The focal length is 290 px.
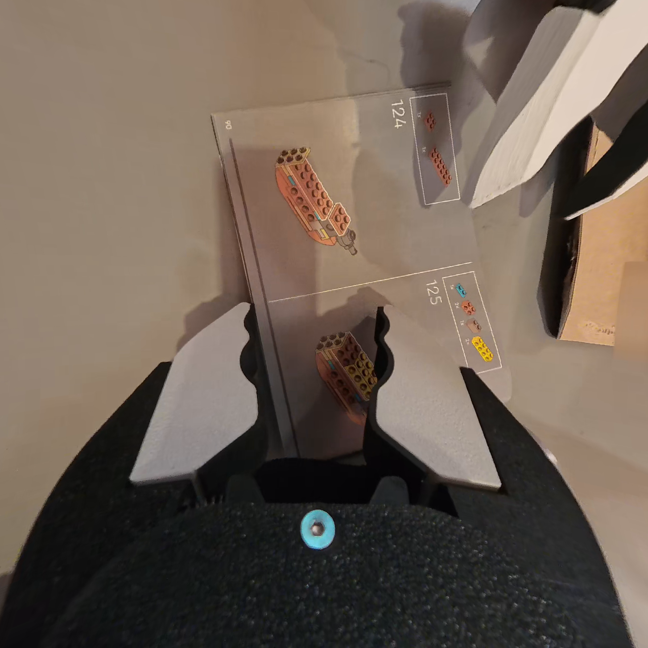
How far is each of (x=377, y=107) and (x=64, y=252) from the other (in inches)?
6.74

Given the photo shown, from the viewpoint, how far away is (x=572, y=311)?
0.182m

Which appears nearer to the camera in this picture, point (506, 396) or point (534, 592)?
point (534, 592)

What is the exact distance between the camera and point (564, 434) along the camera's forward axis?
0.631ft

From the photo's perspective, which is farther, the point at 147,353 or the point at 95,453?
the point at 147,353

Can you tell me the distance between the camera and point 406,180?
159 mm

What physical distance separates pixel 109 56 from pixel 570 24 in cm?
17.6

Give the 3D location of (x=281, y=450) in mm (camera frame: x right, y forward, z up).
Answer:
(-24, 161, -71)

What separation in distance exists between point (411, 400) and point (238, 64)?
17.2 centimetres

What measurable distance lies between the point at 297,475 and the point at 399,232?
0.467ft

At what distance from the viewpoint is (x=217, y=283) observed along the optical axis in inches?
5.87

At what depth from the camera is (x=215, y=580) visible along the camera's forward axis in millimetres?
43

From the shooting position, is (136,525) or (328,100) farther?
(328,100)

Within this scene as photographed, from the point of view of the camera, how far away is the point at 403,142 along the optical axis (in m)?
0.157

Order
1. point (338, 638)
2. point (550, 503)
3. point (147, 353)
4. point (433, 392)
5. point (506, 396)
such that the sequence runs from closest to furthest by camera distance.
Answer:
point (338, 638) < point (550, 503) < point (433, 392) < point (147, 353) < point (506, 396)

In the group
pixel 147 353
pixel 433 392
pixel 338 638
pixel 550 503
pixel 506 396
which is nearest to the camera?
pixel 338 638

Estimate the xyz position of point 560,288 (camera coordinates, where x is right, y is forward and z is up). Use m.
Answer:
(0.144, 0.182, 0.022)

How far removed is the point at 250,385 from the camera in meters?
0.083

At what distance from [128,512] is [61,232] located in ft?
0.469

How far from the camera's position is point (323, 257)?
6.09 inches

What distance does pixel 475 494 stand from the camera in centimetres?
6.0

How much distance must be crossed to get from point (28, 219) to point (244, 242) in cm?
9.8

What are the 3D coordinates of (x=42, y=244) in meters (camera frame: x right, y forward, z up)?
(-0.132, 0.134, 0.037)
